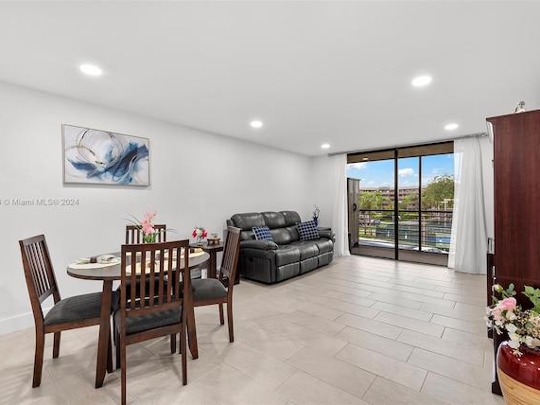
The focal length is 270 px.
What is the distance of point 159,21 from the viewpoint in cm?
178

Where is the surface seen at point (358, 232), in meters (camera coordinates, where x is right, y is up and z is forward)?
(2.42, -0.82, 7.52)

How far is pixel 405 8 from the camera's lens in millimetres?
1705

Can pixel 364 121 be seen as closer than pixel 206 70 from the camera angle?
No

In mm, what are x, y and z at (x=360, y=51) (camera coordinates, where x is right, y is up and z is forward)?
(720, 1204, 2190)

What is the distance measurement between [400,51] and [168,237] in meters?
3.49

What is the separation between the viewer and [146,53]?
2156 millimetres

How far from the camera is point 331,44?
2092 mm

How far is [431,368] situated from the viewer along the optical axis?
7.02ft

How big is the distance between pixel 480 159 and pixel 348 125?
106 inches

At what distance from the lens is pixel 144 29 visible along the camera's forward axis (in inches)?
73.4

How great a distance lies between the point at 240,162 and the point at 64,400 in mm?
4164

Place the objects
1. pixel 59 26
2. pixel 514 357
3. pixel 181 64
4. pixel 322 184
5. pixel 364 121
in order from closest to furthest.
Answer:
pixel 514 357 → pixel 59 26 → pixel 181 64 → pixel 364 121 → pixel 322 184

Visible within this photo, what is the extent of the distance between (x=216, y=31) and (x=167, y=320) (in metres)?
2.08

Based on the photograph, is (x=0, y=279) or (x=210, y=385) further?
(x=0, y=279)

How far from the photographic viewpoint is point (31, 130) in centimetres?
274

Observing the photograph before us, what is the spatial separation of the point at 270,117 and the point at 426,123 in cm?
240

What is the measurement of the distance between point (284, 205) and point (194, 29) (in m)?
4.77

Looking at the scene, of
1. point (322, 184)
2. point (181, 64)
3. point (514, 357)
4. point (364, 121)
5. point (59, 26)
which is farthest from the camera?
point (322, 184)

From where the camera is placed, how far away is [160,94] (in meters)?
2.96

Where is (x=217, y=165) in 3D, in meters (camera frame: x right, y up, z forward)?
(-0.95, 0.66, 4.75)

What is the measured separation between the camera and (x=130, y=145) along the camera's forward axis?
138 inches
